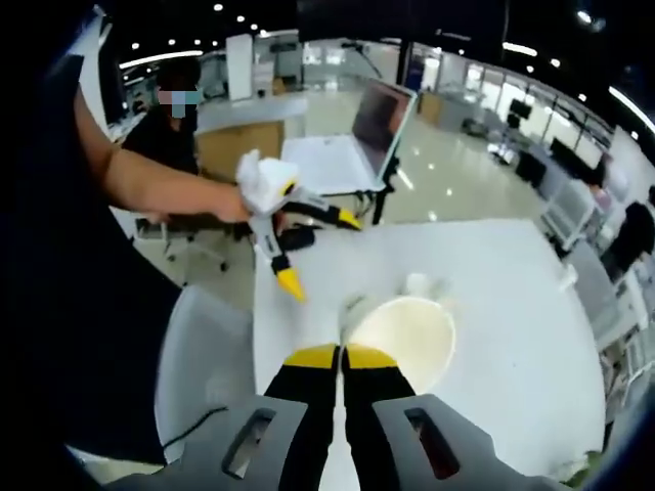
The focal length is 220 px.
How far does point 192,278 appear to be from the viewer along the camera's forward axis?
1.309 meters

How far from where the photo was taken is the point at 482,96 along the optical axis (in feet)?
10.776

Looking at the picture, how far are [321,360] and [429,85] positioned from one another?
5.974 metres

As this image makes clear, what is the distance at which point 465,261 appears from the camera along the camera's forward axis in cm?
56.2

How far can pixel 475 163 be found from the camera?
10.096ft

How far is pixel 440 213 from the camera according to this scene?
209.8 cm

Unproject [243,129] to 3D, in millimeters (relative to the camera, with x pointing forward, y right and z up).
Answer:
(1451, -778, 973)

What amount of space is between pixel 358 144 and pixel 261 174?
18.24 inches

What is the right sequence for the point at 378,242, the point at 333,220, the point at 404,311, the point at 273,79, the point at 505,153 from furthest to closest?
1. the point at 273,79
2. the point at 505,153
3. the point at 378,242
4. the point at 333,220
5. the point at 404,311

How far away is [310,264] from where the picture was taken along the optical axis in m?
0.530

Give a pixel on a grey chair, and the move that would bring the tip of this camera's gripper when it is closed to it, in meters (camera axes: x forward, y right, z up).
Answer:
[205,358], offset (0.170, -0.250, -0.142)

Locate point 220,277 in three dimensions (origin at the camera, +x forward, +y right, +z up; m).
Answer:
(1.341, -0.820, -0.202)

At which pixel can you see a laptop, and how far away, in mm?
[378,119], 476 mm

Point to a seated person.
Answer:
(179, 108)

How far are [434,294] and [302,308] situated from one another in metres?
0.279

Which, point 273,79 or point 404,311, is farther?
point 273,79

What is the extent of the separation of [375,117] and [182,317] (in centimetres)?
62.3

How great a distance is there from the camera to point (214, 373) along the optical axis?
30.2 cm

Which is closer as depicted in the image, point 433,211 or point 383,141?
point 383,141

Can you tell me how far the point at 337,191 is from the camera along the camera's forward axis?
49.1cm
